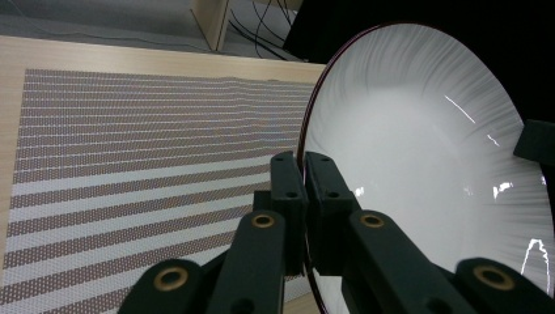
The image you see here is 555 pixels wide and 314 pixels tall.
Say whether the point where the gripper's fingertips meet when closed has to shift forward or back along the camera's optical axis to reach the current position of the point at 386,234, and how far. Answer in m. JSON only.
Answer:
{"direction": "back", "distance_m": 0.048}

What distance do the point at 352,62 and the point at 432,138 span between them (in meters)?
0.08

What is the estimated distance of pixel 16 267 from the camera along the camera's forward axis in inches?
7.19

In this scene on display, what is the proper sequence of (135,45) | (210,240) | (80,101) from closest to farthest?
(210,240) → (80,101) → (135,45)

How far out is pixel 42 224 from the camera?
20.4cm

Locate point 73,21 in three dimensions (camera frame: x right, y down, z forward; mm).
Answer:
(-989, -661, 1375)

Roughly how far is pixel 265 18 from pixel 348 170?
222.5 cm

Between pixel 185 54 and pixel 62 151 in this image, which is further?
pixel 185 54

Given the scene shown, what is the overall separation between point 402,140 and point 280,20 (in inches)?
89.92

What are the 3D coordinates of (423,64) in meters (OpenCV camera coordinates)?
(0.092, -0.057, 0.176)

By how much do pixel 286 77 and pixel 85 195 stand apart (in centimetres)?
34.0

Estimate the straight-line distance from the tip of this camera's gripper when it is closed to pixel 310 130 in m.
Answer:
0.04

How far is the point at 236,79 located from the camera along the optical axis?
415 mm

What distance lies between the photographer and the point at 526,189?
7.00 inches

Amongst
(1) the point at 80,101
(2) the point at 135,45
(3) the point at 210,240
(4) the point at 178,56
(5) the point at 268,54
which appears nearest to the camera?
(3) the point at 210,240

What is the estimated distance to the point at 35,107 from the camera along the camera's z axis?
0.869 ft

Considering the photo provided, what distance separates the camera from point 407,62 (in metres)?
0.17

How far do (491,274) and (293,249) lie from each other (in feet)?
0.14

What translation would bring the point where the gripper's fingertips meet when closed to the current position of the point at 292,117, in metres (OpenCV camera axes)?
(0.013, -0.063, 0.292)

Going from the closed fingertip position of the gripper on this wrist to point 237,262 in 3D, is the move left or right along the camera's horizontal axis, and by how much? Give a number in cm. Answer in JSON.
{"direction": "left", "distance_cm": 1.8}

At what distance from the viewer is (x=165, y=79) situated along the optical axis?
0.36 m

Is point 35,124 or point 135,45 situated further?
point 135,45

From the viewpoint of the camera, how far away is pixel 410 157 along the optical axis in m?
0.18

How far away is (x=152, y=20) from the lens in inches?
64.73

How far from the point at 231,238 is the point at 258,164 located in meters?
0.10

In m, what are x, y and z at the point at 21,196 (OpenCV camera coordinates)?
(-0.191, 0.030, 0.211)

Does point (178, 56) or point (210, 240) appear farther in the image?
point (178, 56)
